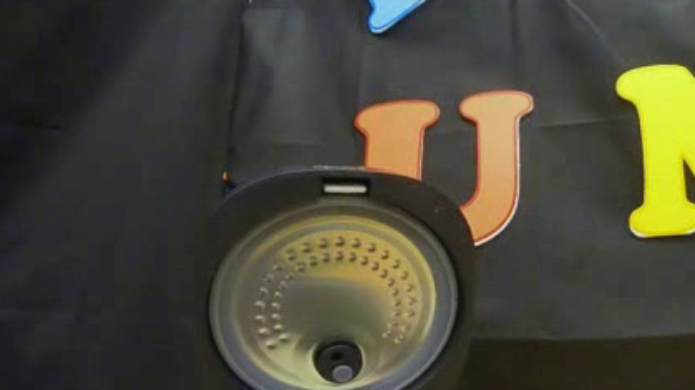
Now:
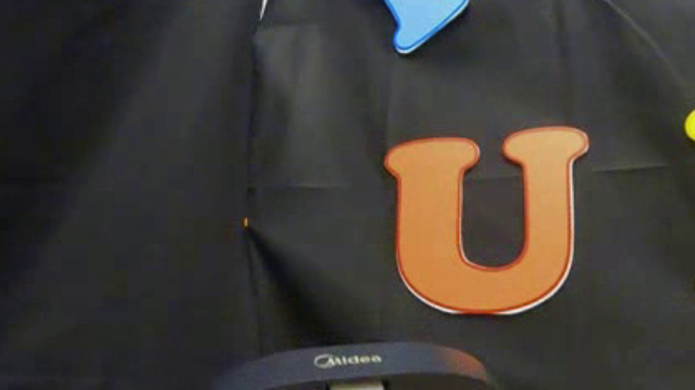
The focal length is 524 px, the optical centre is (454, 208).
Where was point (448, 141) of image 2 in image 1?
[412, 103]
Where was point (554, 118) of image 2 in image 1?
[505, 84]
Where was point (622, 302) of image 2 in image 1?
[563, 238]
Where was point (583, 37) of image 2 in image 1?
[531, 18]
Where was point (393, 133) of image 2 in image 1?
[364, 97]
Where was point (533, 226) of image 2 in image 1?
[484, 173]
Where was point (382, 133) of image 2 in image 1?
[354, 97]
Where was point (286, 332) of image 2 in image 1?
hidden
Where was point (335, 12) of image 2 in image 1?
out of view
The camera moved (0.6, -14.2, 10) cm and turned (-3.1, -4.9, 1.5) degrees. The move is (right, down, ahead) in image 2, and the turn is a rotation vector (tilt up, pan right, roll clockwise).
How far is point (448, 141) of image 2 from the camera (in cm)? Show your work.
Match in image 1: (412, 103)
Lens distortion: too large to triangulate
Depth ≈ 82.4 cm
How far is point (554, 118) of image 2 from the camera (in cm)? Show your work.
Match in image 1: (505, 84)
Lens distortion: too large to triangulate
Depth ≈ 76.0 cm
